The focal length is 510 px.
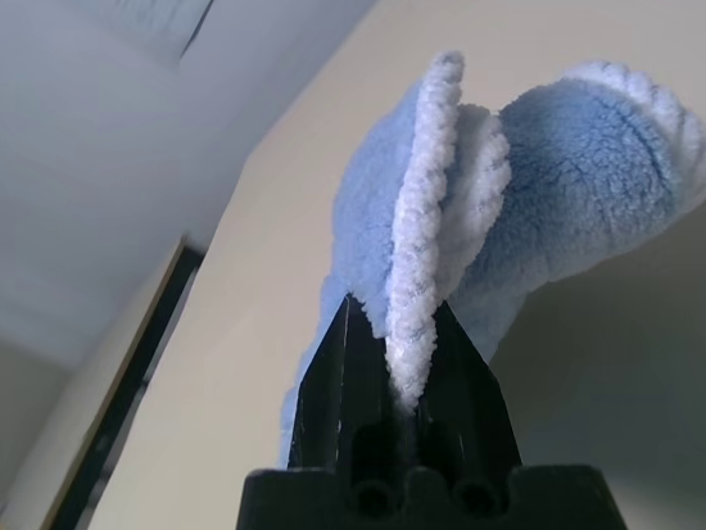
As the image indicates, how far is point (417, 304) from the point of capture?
0.093 metres

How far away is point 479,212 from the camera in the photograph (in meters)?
0.098

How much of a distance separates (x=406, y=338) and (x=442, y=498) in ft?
0.102

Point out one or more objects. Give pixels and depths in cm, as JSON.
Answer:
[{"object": "white-edged layers", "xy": [428, 217], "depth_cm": 9.4}]

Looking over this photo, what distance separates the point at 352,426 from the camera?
7.7cm

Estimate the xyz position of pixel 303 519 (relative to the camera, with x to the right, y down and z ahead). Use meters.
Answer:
(-0.006, 0.032, 0.063)

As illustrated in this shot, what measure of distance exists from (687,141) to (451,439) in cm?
8.5

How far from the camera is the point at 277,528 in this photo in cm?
6.1

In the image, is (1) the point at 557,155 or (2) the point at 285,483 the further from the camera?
(1) the point at 557,155

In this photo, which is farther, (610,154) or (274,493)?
(610,154)

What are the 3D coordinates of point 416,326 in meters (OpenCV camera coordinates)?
(0.011, 0.011, 0.092)

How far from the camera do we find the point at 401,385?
89mm

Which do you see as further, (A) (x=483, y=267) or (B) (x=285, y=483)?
(A) (x=483, y=267)

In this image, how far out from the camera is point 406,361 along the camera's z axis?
91mm

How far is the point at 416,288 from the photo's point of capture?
0.306 ft

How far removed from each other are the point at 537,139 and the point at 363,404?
0.249ft

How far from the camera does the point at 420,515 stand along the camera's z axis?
2.53 inches

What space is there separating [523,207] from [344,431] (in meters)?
0.067
